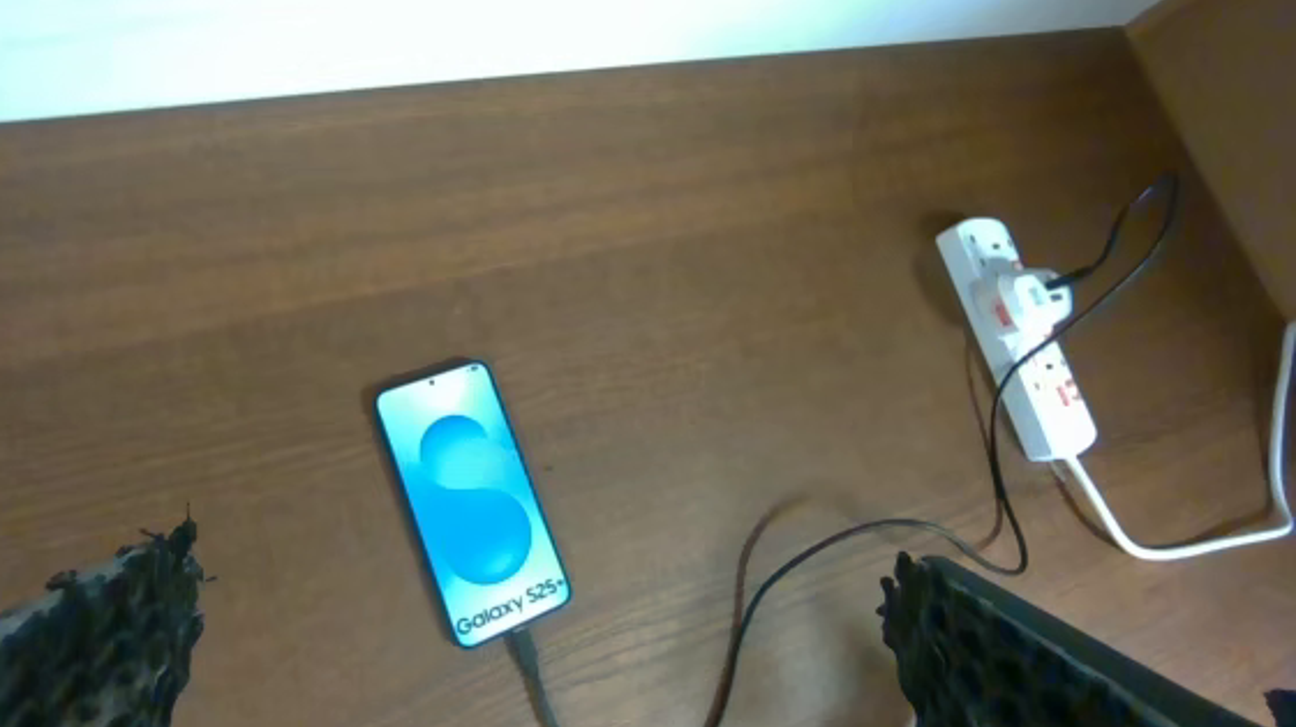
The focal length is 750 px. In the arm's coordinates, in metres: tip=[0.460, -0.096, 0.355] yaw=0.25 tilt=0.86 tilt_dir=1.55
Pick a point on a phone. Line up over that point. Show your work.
Phone: pixel (493, 557)
Going straight down, the gripper lands at: (363, 602)
Offset right in the image ~ 0.072 m
Offset up in the image ~ 0.026 m
Image right, in the arm's axes = (cos(yaw), sin(yaw)) = (cos(0.25), sin(0.25)) = (0.969, 0.247)
Image up, in the arm's axes = (-sin(yaw), cos(yaw)) = (-0.247, 0.969)
Move = offset right * image right + offset up * image up = 0.072 * (0.969, 0.247) + 0.026 * (-0.247, 0.969) = (0.063, 0.043) m
New position = tip + move = (0.460, -0.096) + (0.063, 0.043) = (0.523, -0.053) m
Distance to move = sqrt(0.063**2 + 0.043**2) = 0.076 m
Lined up already (within 0.02 m)? 0.076 >= 0.02, so no
